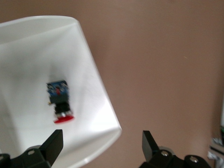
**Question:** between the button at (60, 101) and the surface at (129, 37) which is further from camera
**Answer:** surface at (129, 37)

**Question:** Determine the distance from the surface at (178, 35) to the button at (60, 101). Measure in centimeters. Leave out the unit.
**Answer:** 47.0

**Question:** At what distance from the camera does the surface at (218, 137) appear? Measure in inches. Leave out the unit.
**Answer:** 20.8

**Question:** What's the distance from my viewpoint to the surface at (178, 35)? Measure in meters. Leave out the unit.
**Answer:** 0.499

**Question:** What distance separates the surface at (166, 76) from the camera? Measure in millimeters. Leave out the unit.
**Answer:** 486

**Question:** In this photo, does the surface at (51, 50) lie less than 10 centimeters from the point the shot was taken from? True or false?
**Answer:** False.

